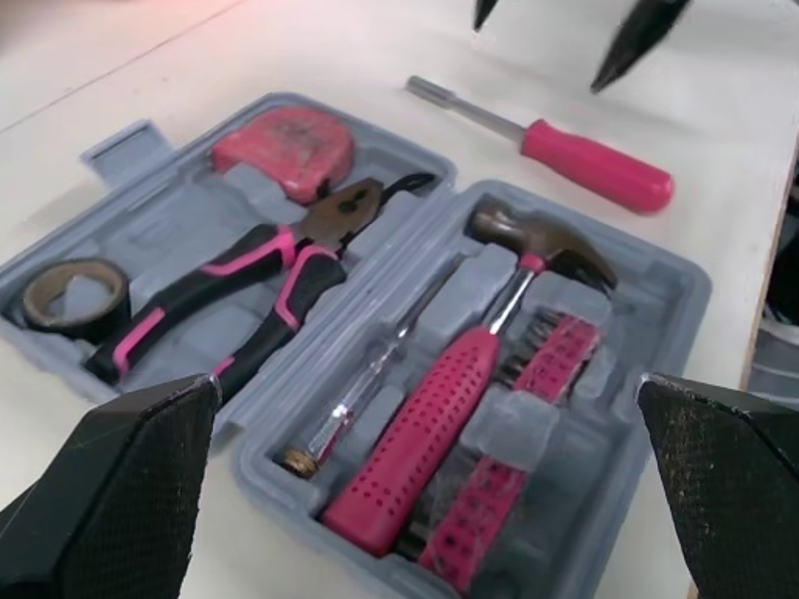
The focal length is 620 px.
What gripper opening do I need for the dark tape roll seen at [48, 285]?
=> 42 mm
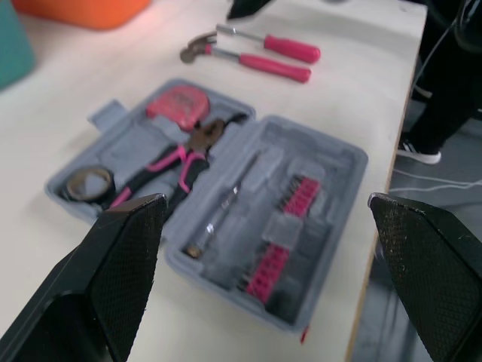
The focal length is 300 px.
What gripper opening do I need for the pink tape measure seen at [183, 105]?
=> 60 mm
